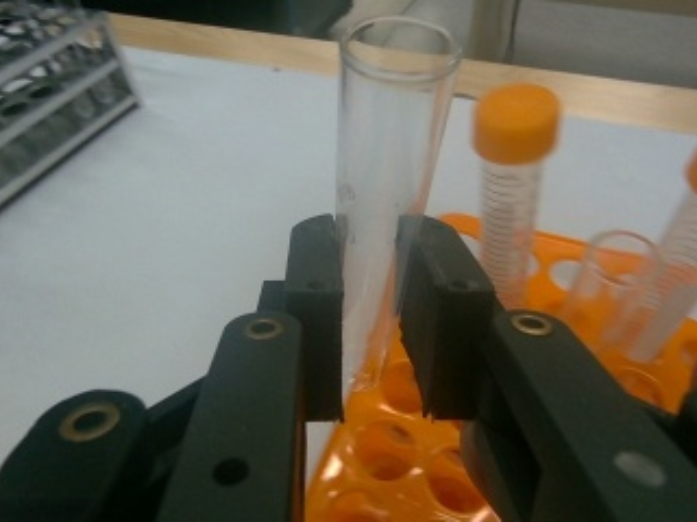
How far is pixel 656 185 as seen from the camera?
0.284 m

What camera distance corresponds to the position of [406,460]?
0.143 meters

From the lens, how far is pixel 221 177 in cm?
31.2

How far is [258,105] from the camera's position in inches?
14.47

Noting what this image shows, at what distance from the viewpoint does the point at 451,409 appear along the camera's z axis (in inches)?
3.31

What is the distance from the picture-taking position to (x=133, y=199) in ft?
0.991

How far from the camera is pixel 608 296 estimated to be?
0.175 m

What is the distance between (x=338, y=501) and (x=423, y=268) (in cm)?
8.5

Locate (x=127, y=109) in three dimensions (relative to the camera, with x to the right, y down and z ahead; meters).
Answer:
(-0.176, -0.121, 0.370)

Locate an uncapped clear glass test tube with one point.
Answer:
(380, 164)

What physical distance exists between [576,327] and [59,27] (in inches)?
14.09

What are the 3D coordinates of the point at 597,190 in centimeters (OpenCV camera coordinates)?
(14.8, -4.2, 28.4)

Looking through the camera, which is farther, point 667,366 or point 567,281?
point 567,281

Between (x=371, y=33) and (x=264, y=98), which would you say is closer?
(x=371, y=33)

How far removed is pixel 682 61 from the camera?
169.1 cm

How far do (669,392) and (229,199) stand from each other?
243 mm

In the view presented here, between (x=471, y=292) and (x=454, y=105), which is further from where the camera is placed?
(x=454, y=105)

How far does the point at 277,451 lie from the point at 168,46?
539 millimetres
